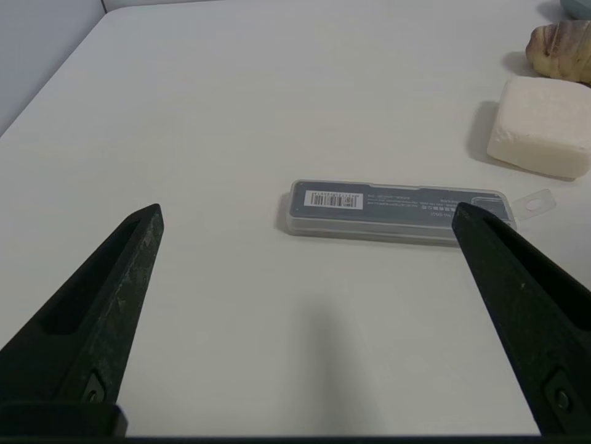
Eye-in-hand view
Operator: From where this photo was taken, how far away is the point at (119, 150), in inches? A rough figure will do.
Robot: 12 inches
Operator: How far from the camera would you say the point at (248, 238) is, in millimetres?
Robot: 235 millimetres
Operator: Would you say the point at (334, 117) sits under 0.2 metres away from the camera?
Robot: nope
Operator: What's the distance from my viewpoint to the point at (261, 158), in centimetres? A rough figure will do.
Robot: 29 centimetres
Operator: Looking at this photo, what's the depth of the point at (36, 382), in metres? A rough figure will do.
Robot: 0.06 metres
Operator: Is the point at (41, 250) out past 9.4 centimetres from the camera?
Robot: yep
